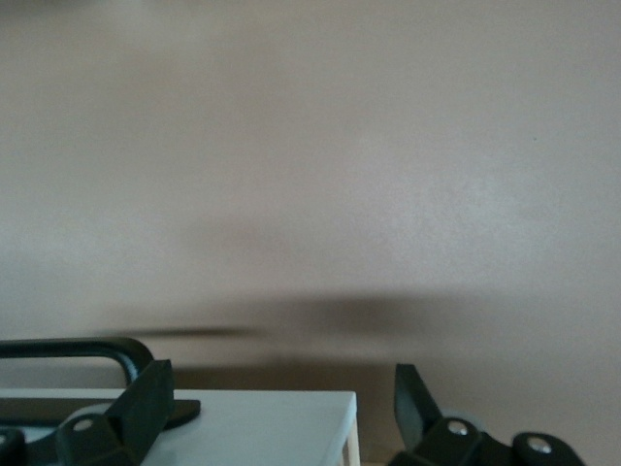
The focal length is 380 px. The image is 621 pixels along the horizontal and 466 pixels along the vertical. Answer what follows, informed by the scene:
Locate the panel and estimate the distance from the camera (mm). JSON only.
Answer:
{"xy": [262, 428], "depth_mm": 154}

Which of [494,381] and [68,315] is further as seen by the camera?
[68,315]

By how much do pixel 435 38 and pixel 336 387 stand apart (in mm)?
282

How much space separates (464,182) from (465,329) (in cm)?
10.8

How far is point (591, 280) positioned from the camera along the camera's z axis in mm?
252

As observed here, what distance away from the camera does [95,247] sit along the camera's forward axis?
0.354 m

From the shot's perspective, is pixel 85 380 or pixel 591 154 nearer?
pixel 591 154

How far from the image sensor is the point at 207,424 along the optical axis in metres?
0.160

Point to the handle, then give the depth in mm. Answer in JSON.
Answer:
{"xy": [98, 348], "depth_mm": 240}

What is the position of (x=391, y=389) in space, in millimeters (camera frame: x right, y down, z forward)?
(59, 116, 279)

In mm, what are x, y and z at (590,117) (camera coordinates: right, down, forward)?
(193, -81, 259)

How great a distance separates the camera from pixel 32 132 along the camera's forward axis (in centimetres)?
38.3

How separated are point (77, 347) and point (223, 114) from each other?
0.214 m

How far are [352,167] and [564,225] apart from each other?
0.156 metres

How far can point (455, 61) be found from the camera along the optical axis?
28.5 centimetres

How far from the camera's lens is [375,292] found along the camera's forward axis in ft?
0.943

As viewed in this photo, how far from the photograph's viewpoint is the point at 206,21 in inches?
13.46

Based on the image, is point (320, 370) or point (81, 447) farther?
point (320, 370)

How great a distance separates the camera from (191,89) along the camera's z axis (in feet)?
1.117
